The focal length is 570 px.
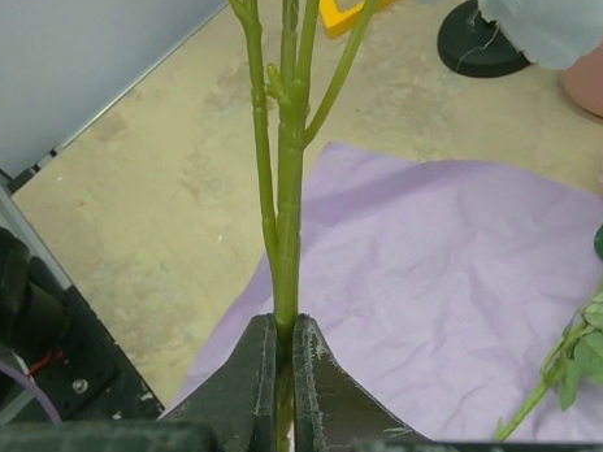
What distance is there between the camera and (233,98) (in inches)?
26.40

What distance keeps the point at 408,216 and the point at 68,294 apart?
356 mm

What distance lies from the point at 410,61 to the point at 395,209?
200 millimetres

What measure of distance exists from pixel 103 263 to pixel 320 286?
254mm

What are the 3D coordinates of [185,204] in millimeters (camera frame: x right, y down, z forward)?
(-125, -22, 605)

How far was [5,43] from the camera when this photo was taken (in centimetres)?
67.1

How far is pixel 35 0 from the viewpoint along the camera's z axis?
26.36 inches

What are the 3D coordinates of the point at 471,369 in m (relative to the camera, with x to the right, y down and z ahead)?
(0.128, 0.109, 0.421)

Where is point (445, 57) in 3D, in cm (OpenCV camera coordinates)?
(14.7, -17.2, 59.2)

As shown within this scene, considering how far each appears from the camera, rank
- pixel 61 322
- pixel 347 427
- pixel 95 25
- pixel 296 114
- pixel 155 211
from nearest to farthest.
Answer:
pixel 347 427 < pixel 296 114 < pixel 61 322 < pixel 155 211 < pixel 95 25

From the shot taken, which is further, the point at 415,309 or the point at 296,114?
the point at 415,309

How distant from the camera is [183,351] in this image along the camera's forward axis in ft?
1.67

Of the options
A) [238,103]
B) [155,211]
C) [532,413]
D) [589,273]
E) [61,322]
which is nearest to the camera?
[532,413]

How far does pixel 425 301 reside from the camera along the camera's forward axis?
45.7 cm

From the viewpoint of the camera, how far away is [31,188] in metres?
0.70

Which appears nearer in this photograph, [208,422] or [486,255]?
[208,422]

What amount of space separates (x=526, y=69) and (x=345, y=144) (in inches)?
7.49

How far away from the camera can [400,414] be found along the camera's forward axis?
41.8cm

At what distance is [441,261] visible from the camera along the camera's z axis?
470mm

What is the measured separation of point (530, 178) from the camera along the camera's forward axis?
0.49 m

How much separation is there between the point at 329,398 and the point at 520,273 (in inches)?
15.76

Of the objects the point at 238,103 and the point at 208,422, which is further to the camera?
the point at 238,103

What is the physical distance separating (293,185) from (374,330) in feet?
1.12
